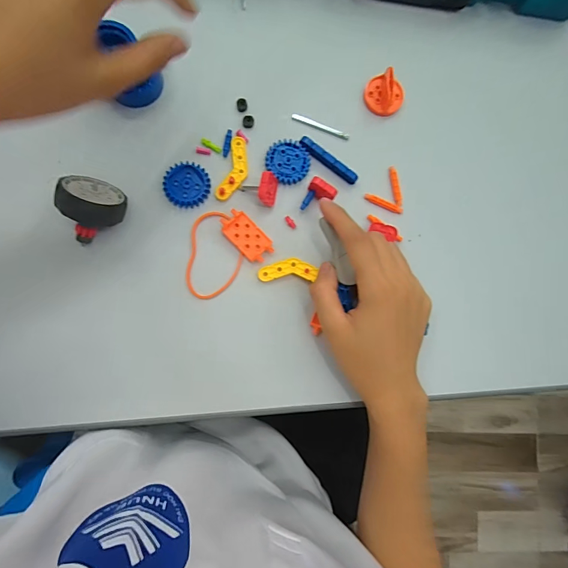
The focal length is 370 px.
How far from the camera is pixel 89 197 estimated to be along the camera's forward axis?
275mm

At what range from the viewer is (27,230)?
301 mm

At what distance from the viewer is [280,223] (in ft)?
1.073

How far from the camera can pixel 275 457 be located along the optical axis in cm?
41.3

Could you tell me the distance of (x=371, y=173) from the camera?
339 mm

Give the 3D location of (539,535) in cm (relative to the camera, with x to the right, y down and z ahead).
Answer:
(68.4, 67.3, 98.7)

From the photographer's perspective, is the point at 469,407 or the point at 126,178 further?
the point at 469,407

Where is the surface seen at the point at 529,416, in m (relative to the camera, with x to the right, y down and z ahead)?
(0.663, 0.357, 0.993)

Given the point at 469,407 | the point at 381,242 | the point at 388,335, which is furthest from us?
the point at 469,407

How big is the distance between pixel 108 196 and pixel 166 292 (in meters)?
0.088

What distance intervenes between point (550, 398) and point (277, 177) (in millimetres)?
1059

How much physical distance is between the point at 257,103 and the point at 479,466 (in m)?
1.090

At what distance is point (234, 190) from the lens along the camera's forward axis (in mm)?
322

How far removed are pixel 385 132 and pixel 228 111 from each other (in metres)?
0.145

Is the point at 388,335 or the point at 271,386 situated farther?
the point at 271,386

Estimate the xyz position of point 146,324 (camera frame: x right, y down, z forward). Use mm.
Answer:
(-118, 35, 315)

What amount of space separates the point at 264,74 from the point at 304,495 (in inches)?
17.05

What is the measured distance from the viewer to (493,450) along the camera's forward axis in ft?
3.311

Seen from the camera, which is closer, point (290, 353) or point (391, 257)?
point (391, 257)

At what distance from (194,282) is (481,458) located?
1036mm

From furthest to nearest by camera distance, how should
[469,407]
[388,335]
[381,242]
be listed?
1. [469,407]
2. [381,242]
3. [388,335]

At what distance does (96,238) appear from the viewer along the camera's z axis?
12.13 inches

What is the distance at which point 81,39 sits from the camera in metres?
0.180
